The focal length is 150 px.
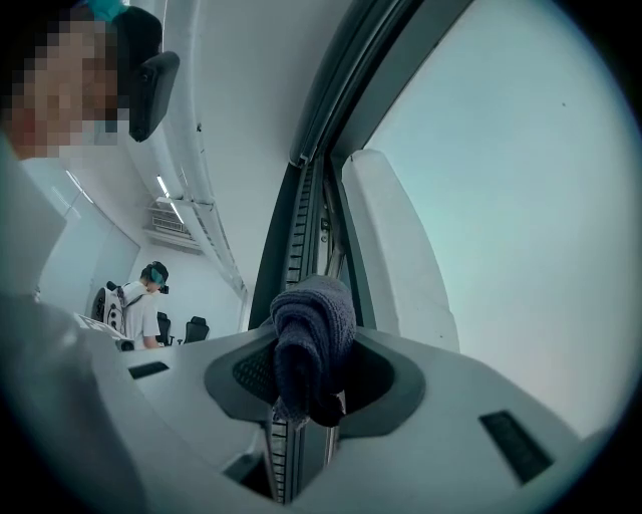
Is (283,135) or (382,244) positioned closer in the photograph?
(382,244)

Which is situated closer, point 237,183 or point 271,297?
point 271,297

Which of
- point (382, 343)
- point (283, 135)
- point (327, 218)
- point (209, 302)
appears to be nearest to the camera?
point (382, 343)

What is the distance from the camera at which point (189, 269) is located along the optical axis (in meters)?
3.10

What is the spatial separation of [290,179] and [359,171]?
122 millimetres

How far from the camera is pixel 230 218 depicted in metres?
0.60

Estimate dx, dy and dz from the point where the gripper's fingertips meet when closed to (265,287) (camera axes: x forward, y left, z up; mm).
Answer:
(67, 55, 10)

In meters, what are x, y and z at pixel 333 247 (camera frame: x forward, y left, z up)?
(0.209, -0.022, 0.006)

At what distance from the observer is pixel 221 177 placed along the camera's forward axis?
409 millimetres

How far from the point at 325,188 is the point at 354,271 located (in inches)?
5.96

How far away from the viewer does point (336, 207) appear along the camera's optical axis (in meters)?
0.23

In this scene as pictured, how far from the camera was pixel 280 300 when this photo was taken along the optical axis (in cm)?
8.1

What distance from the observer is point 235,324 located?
110.33 inches

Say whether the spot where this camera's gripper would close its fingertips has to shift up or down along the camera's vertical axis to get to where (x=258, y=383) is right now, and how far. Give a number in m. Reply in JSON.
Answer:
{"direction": "down", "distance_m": 0.023}

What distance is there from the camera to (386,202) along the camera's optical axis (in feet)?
0.65

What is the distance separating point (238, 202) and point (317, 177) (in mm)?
406

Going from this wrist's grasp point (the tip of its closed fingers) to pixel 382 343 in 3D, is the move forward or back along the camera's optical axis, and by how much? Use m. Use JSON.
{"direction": "back", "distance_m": 0.033}

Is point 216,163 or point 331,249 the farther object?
point 216,163

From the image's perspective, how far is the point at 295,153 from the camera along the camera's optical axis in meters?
0.25

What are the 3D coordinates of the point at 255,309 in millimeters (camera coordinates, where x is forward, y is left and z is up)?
(162, 72, -67)

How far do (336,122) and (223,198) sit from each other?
1.580ft

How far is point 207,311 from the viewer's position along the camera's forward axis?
9.213ft

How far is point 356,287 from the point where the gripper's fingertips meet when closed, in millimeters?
88

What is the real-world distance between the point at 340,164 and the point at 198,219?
1182mm

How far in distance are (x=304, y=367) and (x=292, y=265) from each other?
0.377ft

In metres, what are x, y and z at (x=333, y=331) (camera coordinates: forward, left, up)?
(0.078, -0.009, -0.044)

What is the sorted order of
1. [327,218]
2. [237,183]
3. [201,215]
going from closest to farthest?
1. [327,218]
2. [237,183]
3. [201,215]
